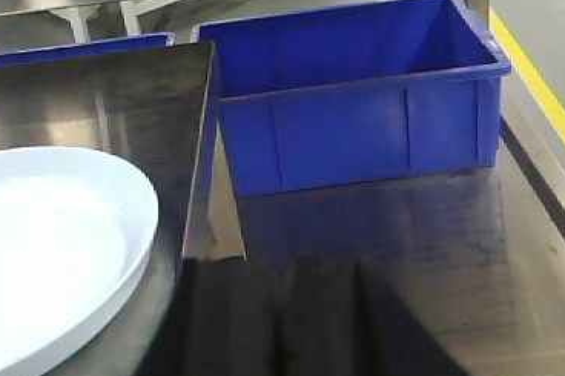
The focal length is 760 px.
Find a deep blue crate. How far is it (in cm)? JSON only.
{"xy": [364, 91], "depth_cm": 112.1}
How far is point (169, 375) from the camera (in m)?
0.087
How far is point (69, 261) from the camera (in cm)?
36.3
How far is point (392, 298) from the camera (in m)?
0.100
